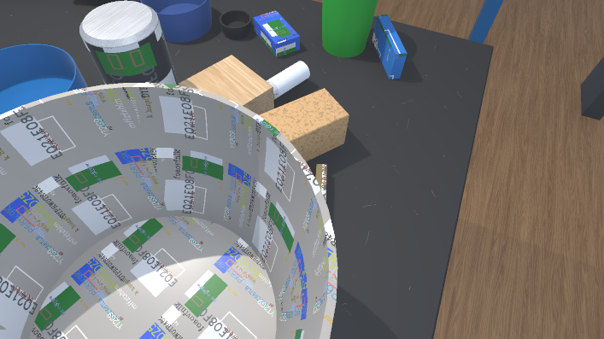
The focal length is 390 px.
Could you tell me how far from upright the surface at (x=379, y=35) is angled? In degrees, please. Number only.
0

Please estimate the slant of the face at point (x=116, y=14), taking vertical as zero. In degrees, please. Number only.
90

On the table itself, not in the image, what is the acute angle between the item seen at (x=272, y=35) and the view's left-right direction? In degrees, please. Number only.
60

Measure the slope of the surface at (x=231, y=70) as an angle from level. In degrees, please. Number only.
0

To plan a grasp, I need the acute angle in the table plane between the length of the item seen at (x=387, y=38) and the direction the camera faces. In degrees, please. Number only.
11

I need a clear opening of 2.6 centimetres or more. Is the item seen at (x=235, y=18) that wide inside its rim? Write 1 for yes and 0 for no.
1

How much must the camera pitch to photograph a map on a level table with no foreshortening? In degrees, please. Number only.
35

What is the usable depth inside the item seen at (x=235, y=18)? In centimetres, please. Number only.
1.6

